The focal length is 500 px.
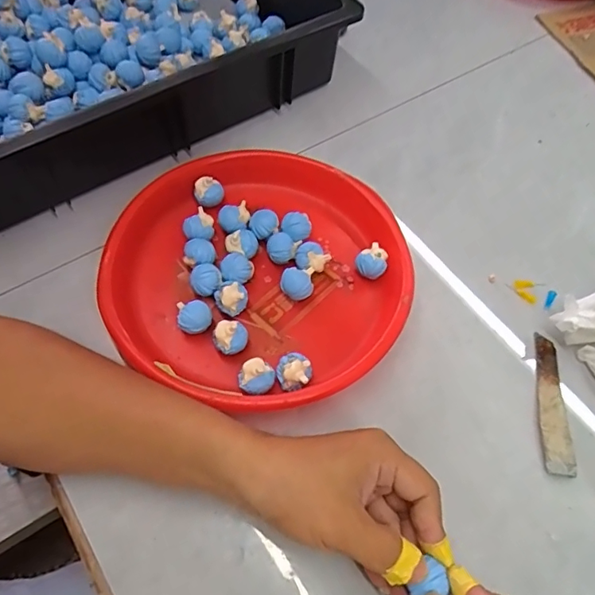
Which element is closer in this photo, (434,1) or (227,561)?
(227,561)

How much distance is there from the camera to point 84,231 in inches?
18.36

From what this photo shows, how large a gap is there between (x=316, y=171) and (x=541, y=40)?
38.9cm

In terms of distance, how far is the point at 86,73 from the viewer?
51.1cm

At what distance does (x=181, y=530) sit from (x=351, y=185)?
1.068ft

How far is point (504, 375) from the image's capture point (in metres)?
0.420

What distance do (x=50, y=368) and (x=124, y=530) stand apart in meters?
0.126

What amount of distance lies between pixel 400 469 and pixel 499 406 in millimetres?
141

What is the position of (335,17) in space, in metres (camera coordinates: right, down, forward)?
(0.038, -0.278, 0.500)

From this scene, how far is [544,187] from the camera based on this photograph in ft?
1.741

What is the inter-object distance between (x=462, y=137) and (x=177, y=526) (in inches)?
18.52

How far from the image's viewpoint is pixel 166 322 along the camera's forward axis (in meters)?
0.430

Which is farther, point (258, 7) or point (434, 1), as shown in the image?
point (434, 1)

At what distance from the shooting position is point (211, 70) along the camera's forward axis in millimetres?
458

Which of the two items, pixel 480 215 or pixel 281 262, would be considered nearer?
pixel 281 262

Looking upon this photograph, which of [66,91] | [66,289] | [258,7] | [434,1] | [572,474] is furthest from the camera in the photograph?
[434,1]

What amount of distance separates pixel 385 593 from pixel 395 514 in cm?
4.8

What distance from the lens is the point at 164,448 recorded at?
326 millimetres

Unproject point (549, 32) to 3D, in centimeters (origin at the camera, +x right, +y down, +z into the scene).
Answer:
(32.5, -34.3, 65.2)

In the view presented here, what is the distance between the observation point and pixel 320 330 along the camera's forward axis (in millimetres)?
425

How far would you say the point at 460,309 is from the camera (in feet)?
1.449

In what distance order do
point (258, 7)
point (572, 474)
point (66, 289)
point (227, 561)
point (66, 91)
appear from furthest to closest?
1. point (258, 7)
2. point (66, 91)
3. point (66, 289)
4. point (572, 474)
5. point (227, 561)

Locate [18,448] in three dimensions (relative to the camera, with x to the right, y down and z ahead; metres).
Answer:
(-0.180, 0.097, 0.326)
